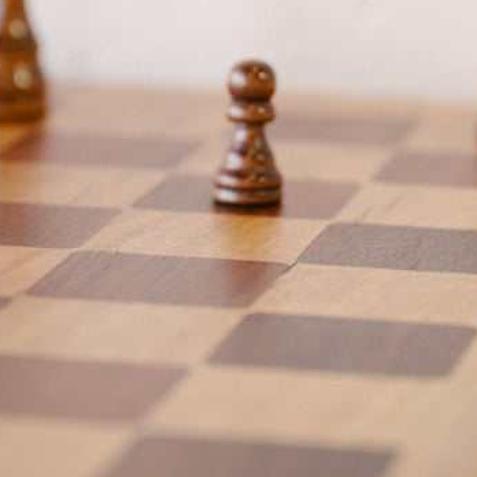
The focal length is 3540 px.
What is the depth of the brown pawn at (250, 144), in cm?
92.1
